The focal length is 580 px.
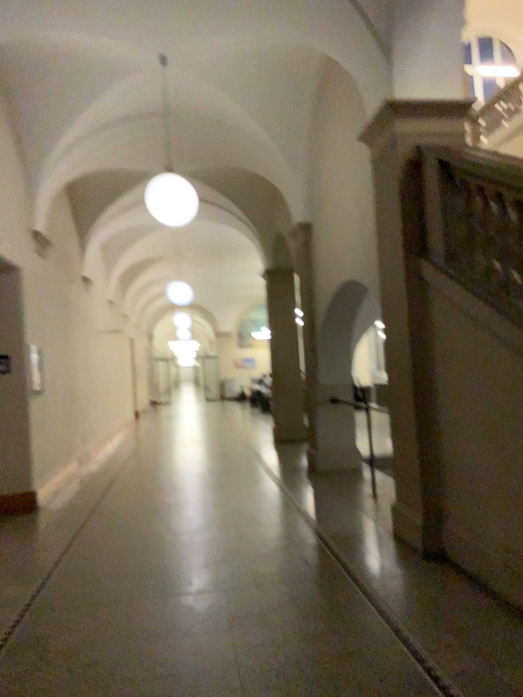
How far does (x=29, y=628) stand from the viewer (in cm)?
333

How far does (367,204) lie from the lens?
16.4 ft

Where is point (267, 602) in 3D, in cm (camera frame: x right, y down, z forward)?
(4, 158, 354)

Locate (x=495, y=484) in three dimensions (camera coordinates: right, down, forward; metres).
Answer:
(1.38, 0.84, 3.42)

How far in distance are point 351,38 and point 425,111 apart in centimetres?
94

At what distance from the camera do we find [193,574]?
4.06 m

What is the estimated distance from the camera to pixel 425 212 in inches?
166

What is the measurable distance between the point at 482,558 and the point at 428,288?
182cm

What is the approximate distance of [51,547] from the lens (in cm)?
477

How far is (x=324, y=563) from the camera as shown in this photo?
4.17m

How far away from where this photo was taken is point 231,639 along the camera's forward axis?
307 centimetres

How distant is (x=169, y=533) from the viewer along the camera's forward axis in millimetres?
4996

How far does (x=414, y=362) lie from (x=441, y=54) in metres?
2.27

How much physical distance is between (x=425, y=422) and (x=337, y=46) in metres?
3.07

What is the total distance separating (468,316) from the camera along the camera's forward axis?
3666mm

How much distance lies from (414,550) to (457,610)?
1052 mm

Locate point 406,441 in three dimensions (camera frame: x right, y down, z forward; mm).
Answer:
(1079, 743, 4336)

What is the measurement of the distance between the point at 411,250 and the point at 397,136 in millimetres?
908
